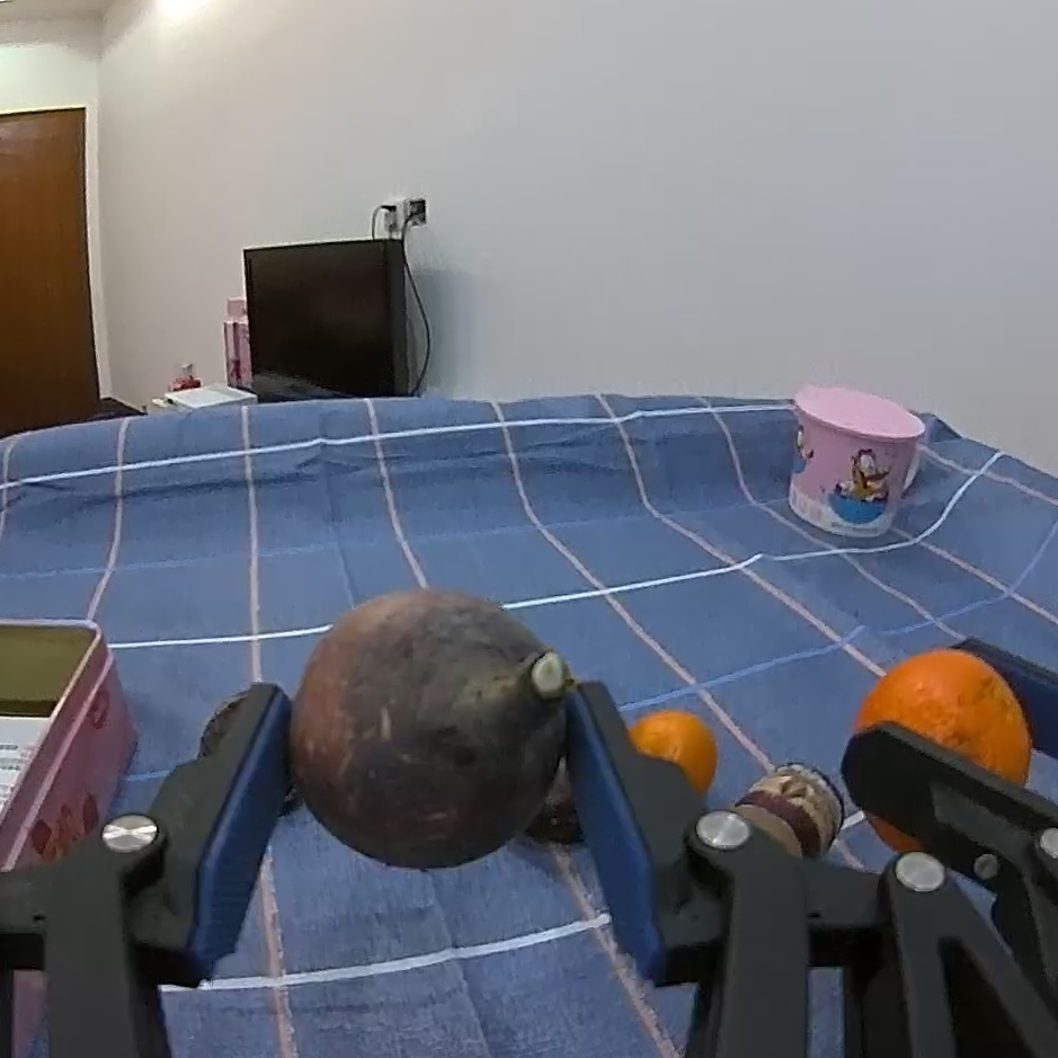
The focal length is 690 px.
The straight-line distance between the tin @ [76, 775] and the dark purple-brown round fruit @ [419, 730] is 0.148 metres.
To grasp the dark purple-brown round fruit @ [419, 730], the gripper must open about 0.044 metres.
Measured from the camera, the closer of the dark purple-brown round fruit @ [419, 730] and the tin @ [76, 775] is the dark purple-brown round fruit.
